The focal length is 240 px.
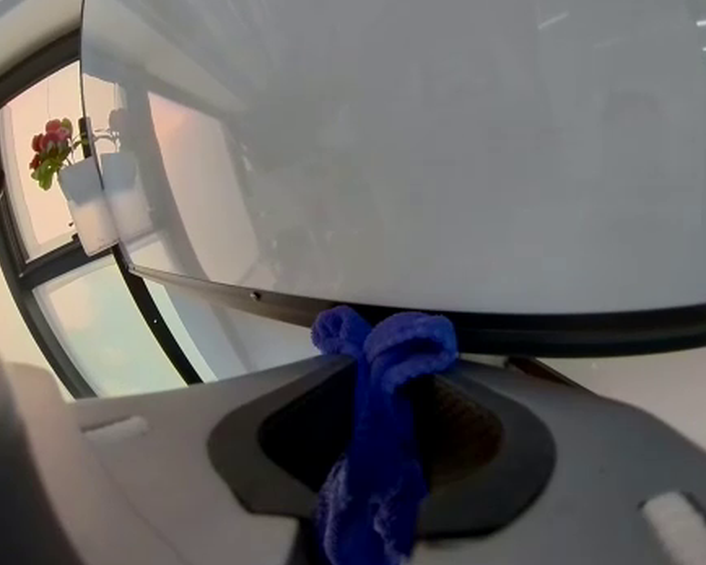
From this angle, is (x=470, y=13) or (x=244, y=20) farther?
(x=244, y=20)

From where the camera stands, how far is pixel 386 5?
42 mm

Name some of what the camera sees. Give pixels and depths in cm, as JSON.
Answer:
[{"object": "blue cloth", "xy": [381, 442], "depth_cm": 10.4}]

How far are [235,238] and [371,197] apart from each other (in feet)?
0.304

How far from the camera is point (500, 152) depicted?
0.052m

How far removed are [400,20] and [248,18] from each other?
0.228 ft

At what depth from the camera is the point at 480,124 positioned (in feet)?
0.166

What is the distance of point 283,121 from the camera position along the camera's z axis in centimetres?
8.1

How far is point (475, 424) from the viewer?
0.226ft

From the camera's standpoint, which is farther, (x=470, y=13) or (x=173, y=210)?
(x=173, y=210)

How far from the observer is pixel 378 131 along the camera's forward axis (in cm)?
6.6

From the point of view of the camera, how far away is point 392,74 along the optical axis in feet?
0.177

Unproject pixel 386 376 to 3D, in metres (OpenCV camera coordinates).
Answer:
(0.012, 0.037, 0.095)

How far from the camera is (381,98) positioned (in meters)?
0.060

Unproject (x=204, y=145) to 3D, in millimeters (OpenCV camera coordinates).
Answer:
(-85, -71, 113)

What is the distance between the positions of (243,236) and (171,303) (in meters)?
0.709

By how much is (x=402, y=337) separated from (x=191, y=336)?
2.680ft

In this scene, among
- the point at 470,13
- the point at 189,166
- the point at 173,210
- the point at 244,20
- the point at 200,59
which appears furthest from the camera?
the point at 173,210
